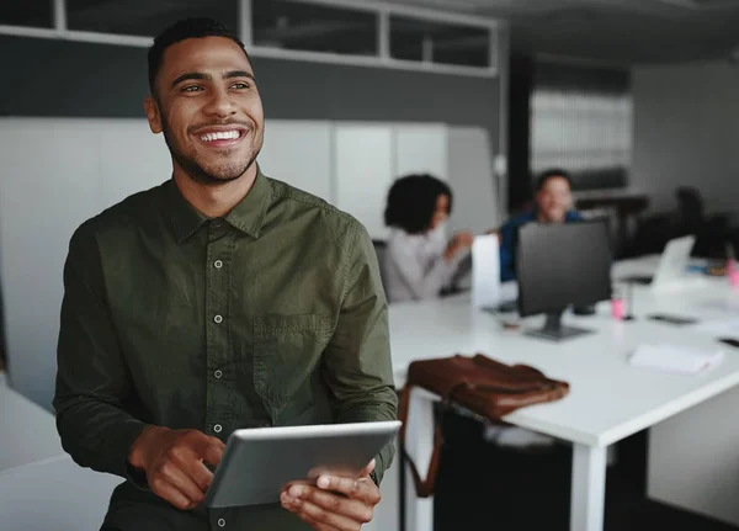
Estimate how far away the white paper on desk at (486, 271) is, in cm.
367.8
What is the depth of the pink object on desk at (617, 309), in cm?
354.3
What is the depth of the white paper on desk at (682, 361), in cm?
277.7
